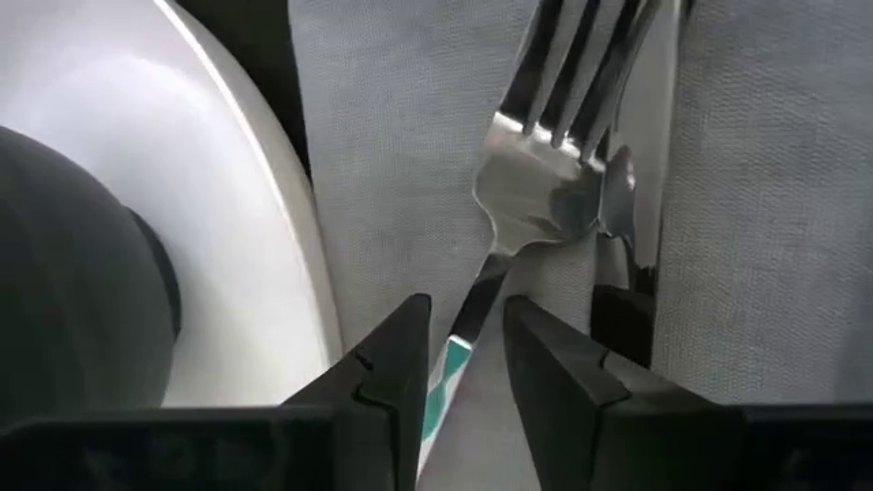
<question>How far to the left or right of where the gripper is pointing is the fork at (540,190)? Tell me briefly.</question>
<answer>From here, 1.3 cm to the right.</answer>
